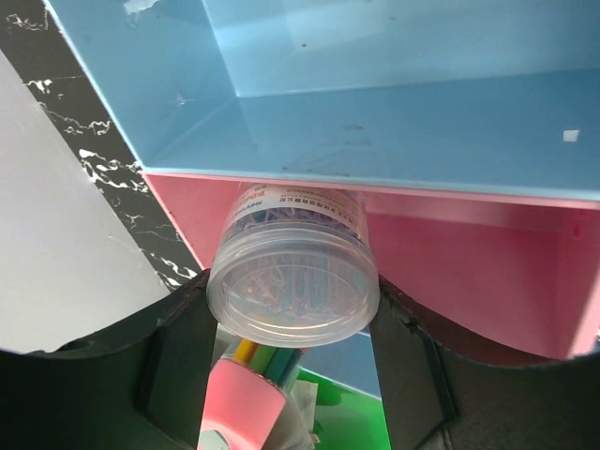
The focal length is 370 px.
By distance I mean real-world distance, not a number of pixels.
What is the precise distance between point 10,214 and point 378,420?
1.367 ft

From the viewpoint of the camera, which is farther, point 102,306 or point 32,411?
point 102,306

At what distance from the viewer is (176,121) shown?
163 mm

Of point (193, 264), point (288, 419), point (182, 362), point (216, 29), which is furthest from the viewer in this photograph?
point (288, 419)

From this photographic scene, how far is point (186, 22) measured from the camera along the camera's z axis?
16.1cm

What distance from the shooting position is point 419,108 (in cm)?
13.2

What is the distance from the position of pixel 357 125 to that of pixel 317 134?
15 mm

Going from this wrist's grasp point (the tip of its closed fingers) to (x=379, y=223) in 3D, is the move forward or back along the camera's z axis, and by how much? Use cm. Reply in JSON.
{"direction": "forward", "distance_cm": 4.9}

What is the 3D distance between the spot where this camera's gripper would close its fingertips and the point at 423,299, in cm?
5.6

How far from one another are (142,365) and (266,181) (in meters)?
0.07

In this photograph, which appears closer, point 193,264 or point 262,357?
point 262,357

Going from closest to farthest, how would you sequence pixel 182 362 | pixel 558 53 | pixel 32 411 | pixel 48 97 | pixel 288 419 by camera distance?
pixel 32 411, pixel 182 362, pixel 558 53, pixel 48 97, pixel 288 419

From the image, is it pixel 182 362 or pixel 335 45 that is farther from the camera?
pixel 335 45

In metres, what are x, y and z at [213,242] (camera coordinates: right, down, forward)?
(-0.047, 0.007, 0.196)

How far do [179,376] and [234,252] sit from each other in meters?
0.04

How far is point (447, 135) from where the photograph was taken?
0.371 ft

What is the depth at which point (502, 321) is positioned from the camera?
0.14 metres

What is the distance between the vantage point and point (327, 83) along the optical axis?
16.5 cm

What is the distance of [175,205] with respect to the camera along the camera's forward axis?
0.17m

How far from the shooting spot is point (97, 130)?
0.980ft

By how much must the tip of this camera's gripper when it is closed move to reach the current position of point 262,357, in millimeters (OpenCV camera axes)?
(-19, 48, 41)

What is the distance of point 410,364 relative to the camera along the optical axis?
0.09m

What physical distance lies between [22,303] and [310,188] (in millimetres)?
338

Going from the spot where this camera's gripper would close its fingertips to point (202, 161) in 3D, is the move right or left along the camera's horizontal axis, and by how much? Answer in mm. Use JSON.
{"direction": "left", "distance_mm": 37}

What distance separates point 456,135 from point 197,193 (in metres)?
0.12

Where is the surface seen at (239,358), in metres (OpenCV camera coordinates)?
(-0.032, 0.068, 0.189)

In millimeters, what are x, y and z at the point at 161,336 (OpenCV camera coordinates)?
(-30, 23, 78)
